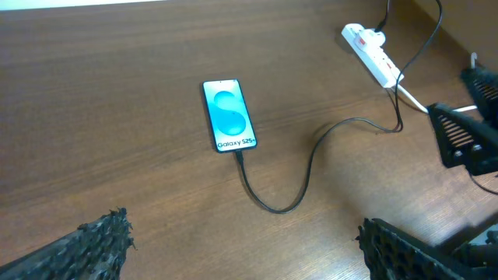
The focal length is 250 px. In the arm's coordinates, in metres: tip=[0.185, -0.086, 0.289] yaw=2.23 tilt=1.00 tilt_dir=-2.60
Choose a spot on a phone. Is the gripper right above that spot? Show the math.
Phone: pixel (227, 117)
Spot straight below the gripper: (206, 271)
Error right in the picture ≈ 0.015 m
Error up in the picture ≈ 0.261 m
Picture right, in the arm's axes = (cos(yaw), sin(yaw)) = (cos(2.23), sin(2.23)) = (-0.612, 0.790)
Picture up, in the arm's axes = (-sin(yaw), cos(yaw)) = (-0.790, -0.612)
Move = error right × picture right + error up × picture up = 0.015 × (-0.612, 0.790) + 0.261 × (-0.790, -0.612) = (-0.215, -0.148) m
New position = tip + move = (0.185, -0.086) + (-0.215, -0.148) = (-0.030, -0.234) m
Distance to move = √((-0.215)² + (-0.148)²) = 0.261 m
Lined up (within 0.02 m)? 0.261 ≥ 0.02, so no
